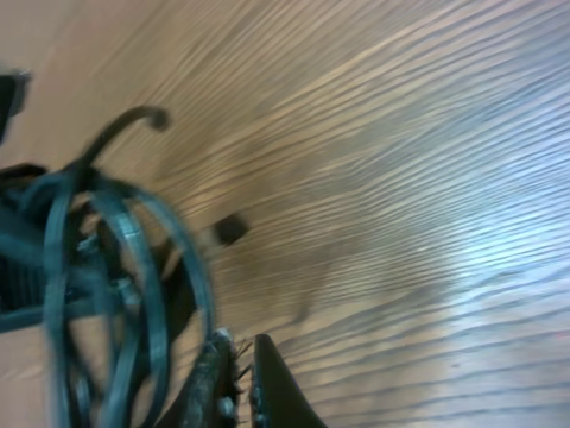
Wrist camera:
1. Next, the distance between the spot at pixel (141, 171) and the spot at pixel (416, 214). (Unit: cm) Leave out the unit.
30.1
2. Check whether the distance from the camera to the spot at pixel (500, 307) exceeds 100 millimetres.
yep
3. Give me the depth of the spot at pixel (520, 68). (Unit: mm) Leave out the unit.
216
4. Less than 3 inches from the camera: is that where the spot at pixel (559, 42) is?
nope
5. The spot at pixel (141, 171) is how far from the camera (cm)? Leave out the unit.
41.7
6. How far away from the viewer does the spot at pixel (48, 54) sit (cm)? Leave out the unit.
64.1
